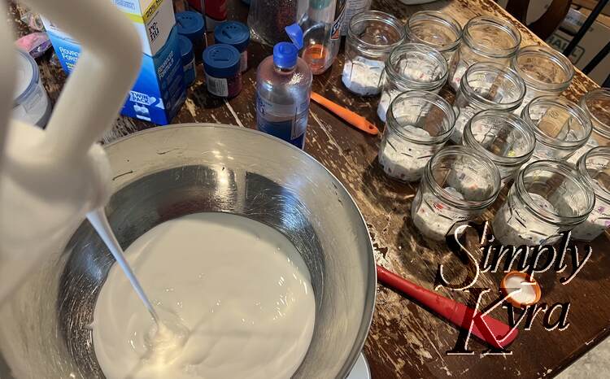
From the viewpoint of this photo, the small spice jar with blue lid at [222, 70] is 76 centimetres away.
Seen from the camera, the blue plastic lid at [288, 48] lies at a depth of 68 centimetres.
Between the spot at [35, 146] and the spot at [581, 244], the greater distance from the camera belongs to the spot at [581, 244].
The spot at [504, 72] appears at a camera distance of 78 centimetres.
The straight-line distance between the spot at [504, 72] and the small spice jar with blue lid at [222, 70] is 31 centimetres.
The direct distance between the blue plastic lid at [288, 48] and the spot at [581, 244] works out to 36 centimetres.
